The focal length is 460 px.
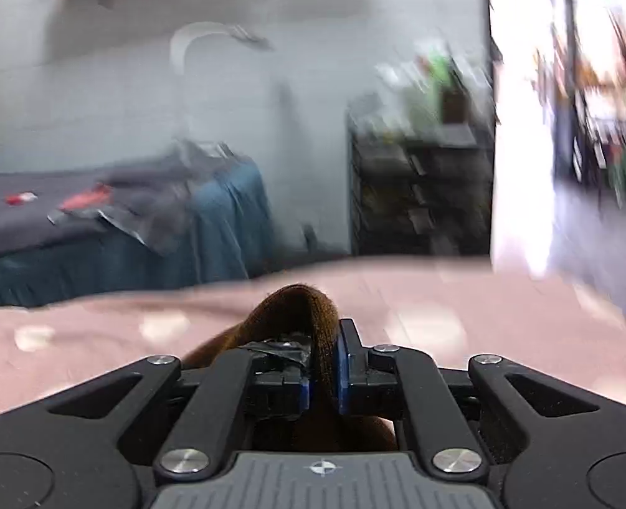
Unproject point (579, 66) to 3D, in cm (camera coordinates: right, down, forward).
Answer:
(229.0, -157.6, 326.8)

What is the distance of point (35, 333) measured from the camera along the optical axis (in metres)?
0.57

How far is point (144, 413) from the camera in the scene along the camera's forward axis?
7.1cm

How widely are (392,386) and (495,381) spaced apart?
0.02 m

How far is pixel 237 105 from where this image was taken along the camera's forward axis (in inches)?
59.86

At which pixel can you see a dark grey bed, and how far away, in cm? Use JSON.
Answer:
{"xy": [43, 211], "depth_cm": 109.1}

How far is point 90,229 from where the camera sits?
0.97m

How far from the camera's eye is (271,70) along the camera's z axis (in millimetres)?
1445

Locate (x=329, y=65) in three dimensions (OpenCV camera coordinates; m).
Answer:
(0.051, -0.599, 1.393)

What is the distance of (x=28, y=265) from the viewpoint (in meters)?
1.06

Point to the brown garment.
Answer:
[298, 311]

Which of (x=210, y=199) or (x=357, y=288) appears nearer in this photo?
(x=357, y=288)

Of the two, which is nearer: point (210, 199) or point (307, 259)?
point (210, 199)

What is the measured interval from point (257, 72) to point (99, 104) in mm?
696

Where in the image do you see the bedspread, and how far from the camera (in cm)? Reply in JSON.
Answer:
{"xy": [11, 366], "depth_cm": 49.4}

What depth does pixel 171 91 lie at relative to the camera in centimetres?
155.8

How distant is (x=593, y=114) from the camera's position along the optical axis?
3.29m

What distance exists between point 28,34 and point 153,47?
71.9 centimetres

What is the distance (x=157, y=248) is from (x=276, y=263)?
42.8 cm

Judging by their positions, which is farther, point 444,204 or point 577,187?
point 577,187
